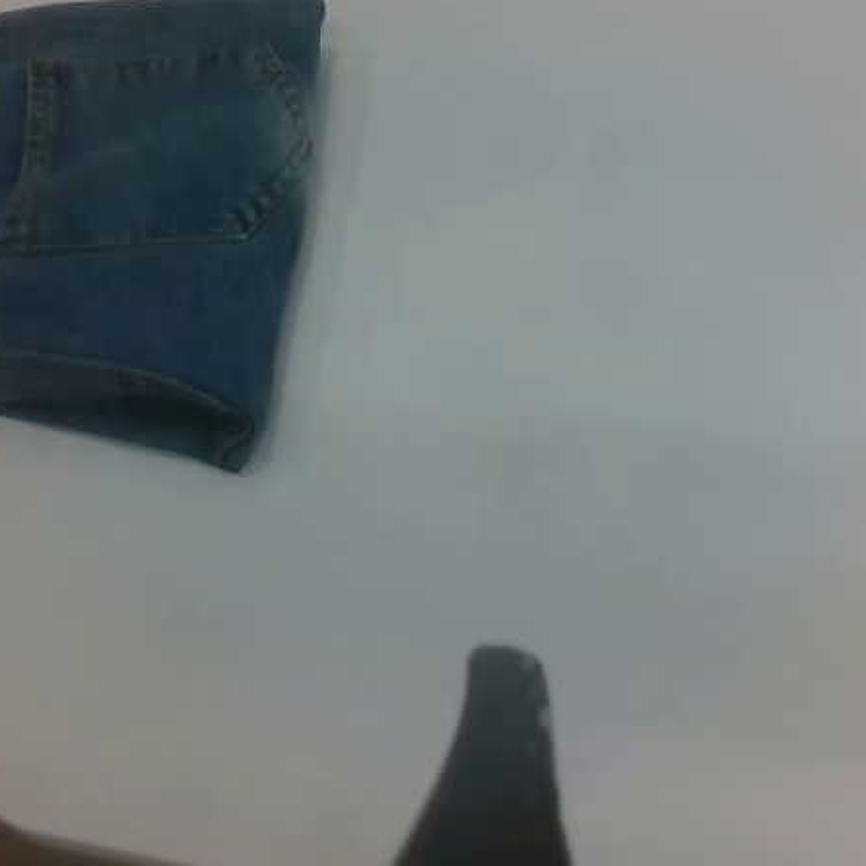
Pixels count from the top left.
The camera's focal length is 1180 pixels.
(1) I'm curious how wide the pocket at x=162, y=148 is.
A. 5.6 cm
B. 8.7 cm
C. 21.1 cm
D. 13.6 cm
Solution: D
